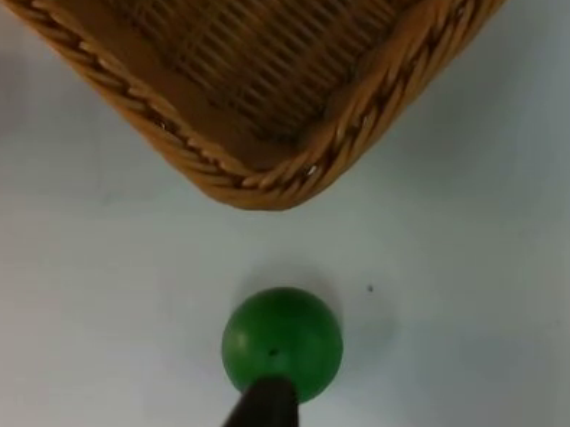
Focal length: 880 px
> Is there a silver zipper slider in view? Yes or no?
no
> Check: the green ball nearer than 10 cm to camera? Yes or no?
no
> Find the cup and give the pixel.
cup not found
